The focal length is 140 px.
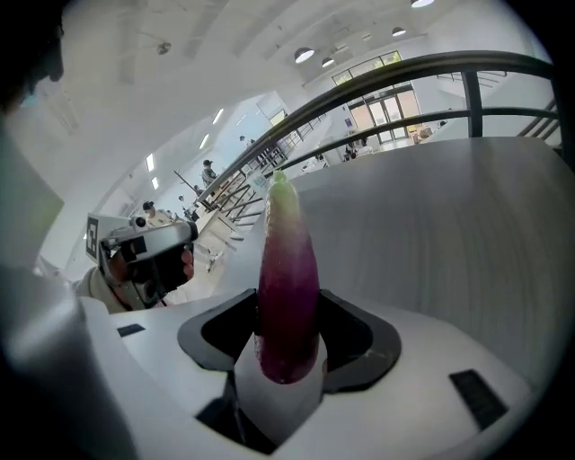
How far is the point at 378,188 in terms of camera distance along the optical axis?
31.8 centimetres

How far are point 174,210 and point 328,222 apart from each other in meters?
6.301

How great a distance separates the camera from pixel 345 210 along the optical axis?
0.344 meters

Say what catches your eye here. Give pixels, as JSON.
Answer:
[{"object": "dark railing", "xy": [405, 72]}, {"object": "grey table", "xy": [449, 234]}, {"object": "eggplant", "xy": [288, 278]}]

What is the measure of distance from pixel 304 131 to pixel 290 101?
120.8 centimetres

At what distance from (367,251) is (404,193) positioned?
0.174m

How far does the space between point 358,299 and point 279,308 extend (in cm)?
18.3

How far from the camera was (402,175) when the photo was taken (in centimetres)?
28.9

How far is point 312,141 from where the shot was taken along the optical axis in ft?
14.190

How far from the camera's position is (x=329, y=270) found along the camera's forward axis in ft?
0.865

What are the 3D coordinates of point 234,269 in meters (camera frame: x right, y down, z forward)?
(-0.205, 0.175, 0.470)

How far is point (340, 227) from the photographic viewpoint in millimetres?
319

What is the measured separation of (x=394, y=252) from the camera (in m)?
0.204

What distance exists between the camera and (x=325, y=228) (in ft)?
1.136

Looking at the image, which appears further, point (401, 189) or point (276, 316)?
point (401, 189)

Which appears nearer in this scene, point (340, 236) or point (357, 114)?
point (340, 236)

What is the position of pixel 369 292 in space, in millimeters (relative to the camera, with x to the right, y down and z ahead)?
(134, 115, 190)

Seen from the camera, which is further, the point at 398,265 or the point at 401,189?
the point at 401,189
